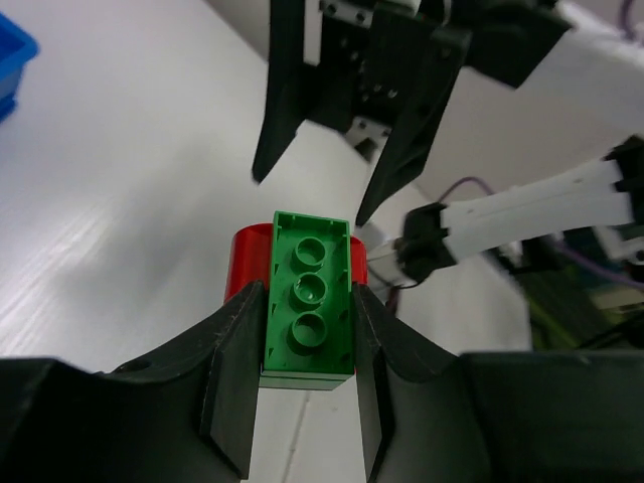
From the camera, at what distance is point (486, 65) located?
0.991ft

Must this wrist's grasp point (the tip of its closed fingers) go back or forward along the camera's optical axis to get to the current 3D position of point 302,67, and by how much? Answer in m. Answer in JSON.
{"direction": "forward", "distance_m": 0.129}

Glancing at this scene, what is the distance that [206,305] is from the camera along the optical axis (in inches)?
16.88

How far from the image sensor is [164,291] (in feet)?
1.322

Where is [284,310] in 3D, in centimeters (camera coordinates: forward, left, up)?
(14.2, 1.5, -2.5)

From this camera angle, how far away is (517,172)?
0.764 m

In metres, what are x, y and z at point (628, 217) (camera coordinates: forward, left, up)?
(0.410, -0.318, 0.025)

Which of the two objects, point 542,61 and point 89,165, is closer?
point 542,61

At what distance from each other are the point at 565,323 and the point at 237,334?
3965 mm

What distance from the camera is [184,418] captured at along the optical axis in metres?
0.062

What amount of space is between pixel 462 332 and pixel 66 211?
0.683 metres

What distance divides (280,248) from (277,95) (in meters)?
0.149

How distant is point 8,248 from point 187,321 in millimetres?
166

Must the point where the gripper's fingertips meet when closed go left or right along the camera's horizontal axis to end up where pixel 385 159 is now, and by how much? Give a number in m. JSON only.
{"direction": "right", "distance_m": 0.045}

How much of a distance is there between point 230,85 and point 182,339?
57.1cm

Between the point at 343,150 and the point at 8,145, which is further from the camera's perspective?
the point at 343,150

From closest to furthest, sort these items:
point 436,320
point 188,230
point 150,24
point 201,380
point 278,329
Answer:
point 201,380 < point 278,329 < point 188,230 < point 150,24 < point 436,320

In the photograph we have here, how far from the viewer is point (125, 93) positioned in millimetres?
458

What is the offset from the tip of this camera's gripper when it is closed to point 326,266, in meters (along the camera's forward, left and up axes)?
(0.007, -0.007, 0.009)

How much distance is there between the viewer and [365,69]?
26.6 centimetres

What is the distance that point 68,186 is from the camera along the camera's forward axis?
377 mm

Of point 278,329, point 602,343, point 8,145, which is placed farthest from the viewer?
point 602,343

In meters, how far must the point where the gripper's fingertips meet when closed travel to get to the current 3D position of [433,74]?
0.159

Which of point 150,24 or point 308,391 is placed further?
point 150,24

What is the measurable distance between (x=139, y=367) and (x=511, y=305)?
1057 millimetres

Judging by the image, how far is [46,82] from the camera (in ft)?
1.313

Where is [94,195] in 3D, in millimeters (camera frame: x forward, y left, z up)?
(391, 231, 46)
